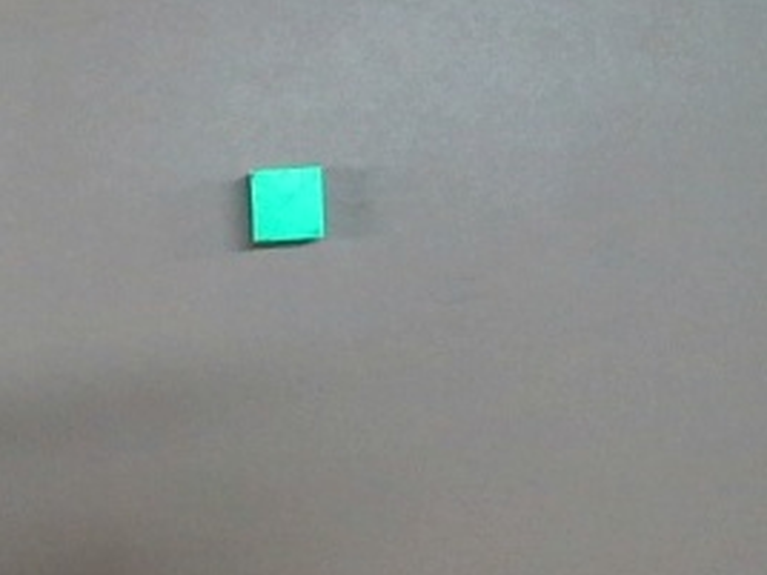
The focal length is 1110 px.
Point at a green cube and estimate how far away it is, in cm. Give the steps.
Pixel: (284, 193)
Endpoints: (250, 205), (324, 205)
Apparent span = 324 - 250 = 74 px
True span ~ 3.7 cm
Distance = focal length * true span / apparent span = 1110 * 3.7 / 74 = 55.5 cm
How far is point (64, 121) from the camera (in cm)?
56.4
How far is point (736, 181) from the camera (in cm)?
56.2
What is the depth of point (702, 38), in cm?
54.7
